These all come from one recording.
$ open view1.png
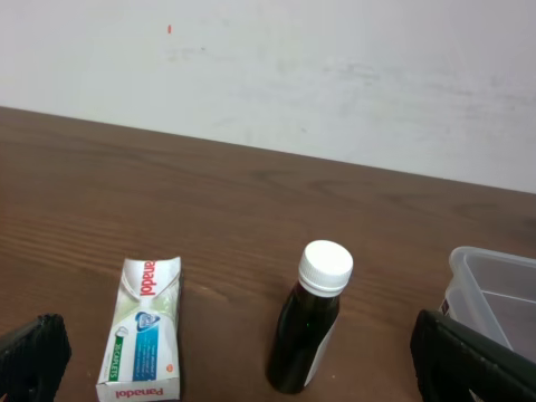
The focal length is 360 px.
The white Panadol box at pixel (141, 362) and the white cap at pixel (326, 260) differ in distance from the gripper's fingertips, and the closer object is the white cap.
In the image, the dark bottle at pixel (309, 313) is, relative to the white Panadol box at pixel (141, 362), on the right.
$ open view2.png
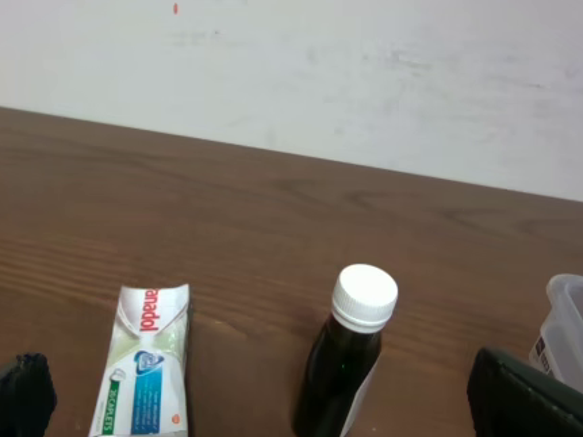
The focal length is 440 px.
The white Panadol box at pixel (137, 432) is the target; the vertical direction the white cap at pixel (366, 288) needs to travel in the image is down.
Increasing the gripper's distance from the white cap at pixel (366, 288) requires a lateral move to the left.
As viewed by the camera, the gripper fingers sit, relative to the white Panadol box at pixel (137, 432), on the right.
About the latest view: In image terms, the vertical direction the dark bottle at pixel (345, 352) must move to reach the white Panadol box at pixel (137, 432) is down.
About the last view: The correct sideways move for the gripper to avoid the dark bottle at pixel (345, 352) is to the left.
